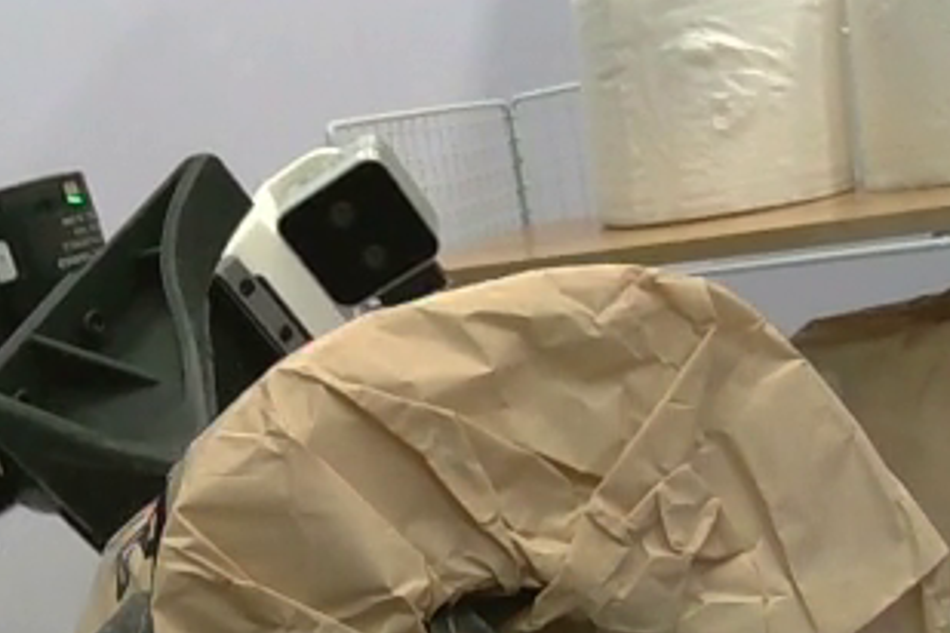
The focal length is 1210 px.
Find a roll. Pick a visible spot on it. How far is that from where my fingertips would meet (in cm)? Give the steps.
Where the fingertips would meet: pixel (303, 621), depth ≈ 14.9 cm
Roll: pixel (714, 69), depth ≈ 47.5 cm
Forward = object depth - fingertip depth = 47.5 - 14.9 = 32.6 cm
Right of the fingertips ≈ 16.0 cm
Down from the fingertips ≈ -17.6 cm
Straight-line distance = sqrt(forward^2 + right^2 + down^2) = sqrt(32.6^2 + 16.0^2 + (-17.6)^2) = 40.4 cm
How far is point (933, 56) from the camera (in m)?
0.44
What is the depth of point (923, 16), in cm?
44.1
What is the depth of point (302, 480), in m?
0.13
